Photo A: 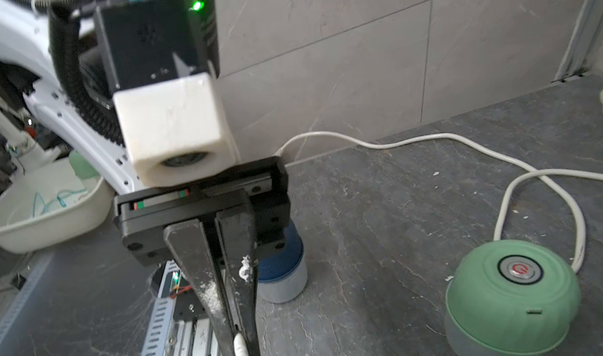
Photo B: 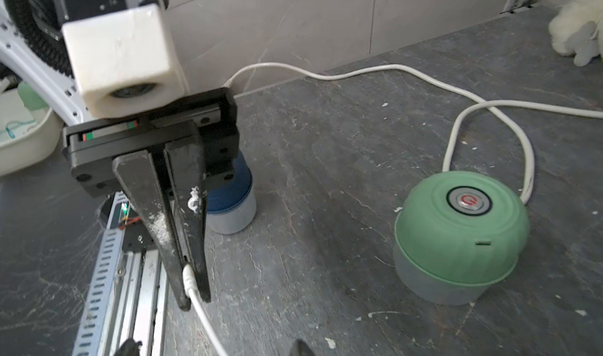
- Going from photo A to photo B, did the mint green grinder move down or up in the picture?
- up
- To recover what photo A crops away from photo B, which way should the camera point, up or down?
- down
